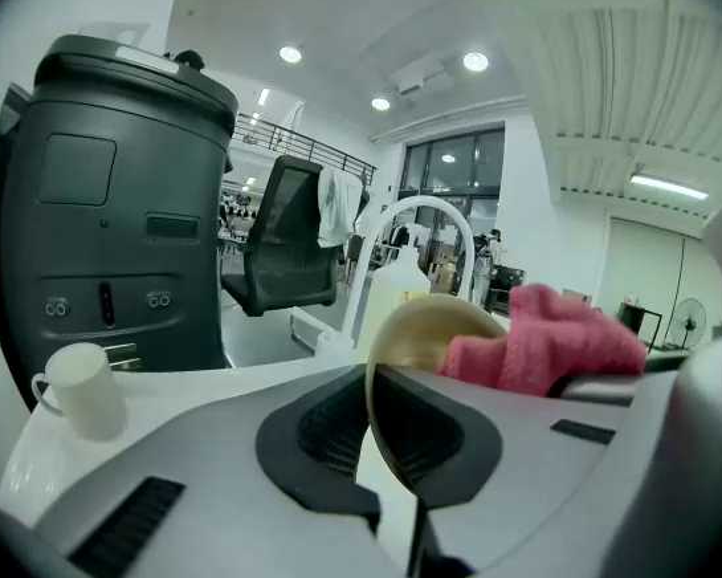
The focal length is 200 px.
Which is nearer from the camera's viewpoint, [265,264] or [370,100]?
[265,264]

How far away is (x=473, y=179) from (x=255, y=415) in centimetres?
604.7

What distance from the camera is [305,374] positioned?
34.7cm

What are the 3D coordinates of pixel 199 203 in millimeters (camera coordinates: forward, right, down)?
(376, -384, -192)

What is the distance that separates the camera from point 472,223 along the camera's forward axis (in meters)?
4.66

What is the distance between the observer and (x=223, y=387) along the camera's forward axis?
0.868 feet

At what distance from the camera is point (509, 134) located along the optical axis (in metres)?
3.21

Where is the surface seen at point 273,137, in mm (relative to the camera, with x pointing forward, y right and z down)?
(4230, -2379, -3966)

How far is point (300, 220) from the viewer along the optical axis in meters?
0.76

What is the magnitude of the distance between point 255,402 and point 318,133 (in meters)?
6.65

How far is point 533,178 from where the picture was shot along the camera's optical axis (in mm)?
3069

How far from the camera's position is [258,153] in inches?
161.73

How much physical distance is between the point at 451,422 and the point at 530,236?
4901mm

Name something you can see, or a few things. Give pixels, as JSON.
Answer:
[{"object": "tan bowl", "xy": [425, 330]}]

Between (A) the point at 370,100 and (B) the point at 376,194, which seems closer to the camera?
(A) the point at 370,100

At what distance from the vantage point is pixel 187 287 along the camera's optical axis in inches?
15.93

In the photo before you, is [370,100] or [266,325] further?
[370,100]

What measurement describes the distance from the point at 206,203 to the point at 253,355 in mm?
1029
